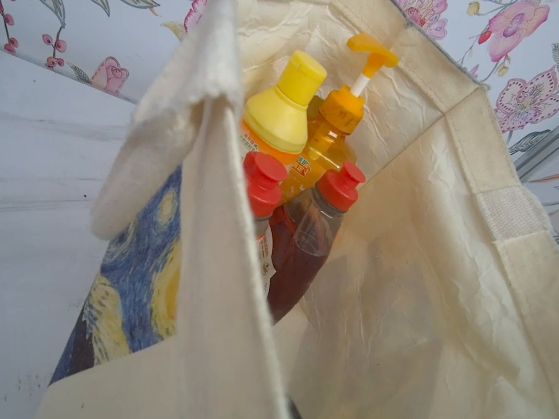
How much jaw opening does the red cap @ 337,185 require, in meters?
0.031 m wide.

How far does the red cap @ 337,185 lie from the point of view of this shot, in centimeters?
Around 21.7 cm.

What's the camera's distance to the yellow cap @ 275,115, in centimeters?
I'd say 21.5 cm.

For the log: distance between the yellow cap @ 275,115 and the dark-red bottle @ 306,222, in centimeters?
roughly 7.4 cm

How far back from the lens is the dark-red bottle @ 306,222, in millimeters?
It's roughly 232 mm from the lens.

